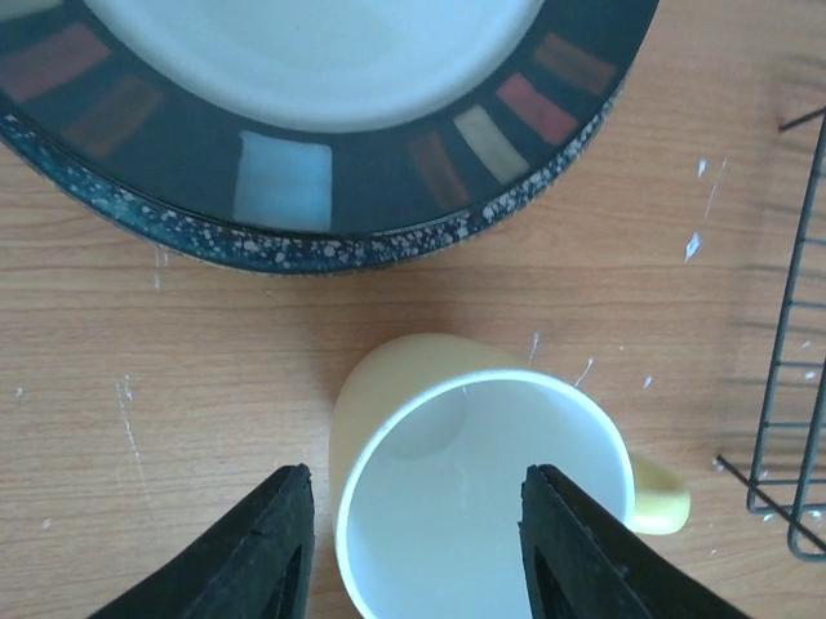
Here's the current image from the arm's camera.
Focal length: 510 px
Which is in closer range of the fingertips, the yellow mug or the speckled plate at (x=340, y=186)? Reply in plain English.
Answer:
The answer is the speckled plate.
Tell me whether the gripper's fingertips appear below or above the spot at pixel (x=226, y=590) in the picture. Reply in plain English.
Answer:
In the picture, the gripper's fingertips are above the spot at pixel (x=226, y=590).
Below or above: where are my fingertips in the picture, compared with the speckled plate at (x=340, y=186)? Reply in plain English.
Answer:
The fingertips appear below the speckled plate at (x=340, y=186) in the picture.
